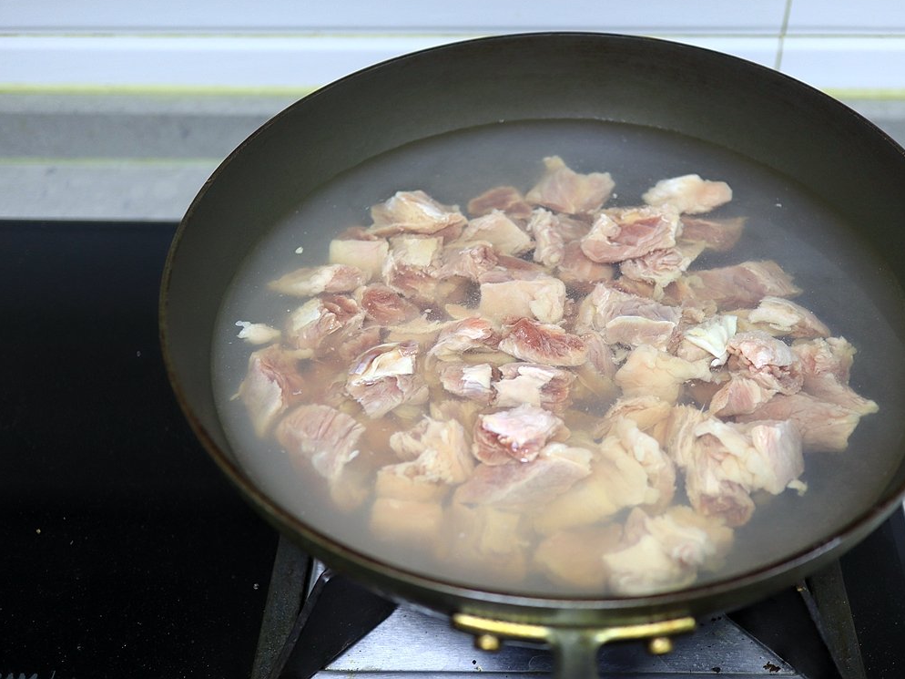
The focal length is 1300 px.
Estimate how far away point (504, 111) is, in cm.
60.2
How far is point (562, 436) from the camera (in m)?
0.485
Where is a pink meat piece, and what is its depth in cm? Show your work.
Position in the image: (526, 479)
Edge pixels: (453, 499), (591, 460)
Size in pixels = √((591 - 453)² + (499 - 460)²) = 143 px
Real size ≈ 5.2 cm
Depth = focal length · real size / size in pixels = 1300 · 5.2 / 143 = 47.3 cm
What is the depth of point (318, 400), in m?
0.503
